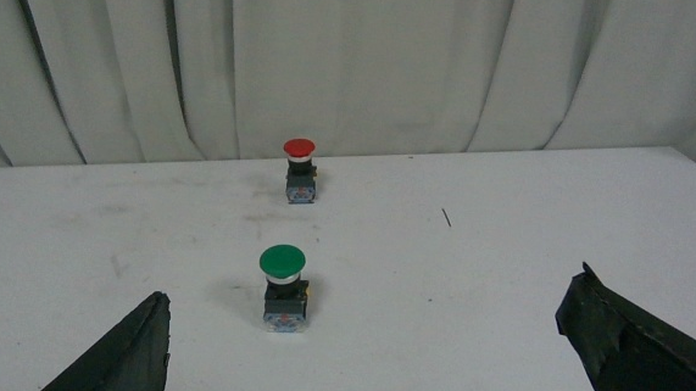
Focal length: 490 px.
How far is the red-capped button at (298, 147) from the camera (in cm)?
56.9
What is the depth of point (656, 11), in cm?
59.6
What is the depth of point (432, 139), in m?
0.69
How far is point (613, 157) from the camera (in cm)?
69.6
